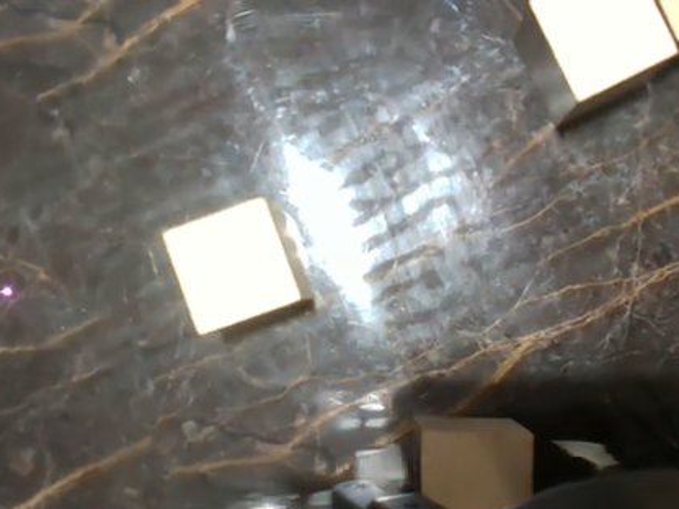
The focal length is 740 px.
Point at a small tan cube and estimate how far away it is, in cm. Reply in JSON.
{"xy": [232, 250], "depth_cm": 19.8}
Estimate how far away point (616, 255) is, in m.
0.224
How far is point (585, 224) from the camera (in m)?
0.224
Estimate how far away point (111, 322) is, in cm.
23.0
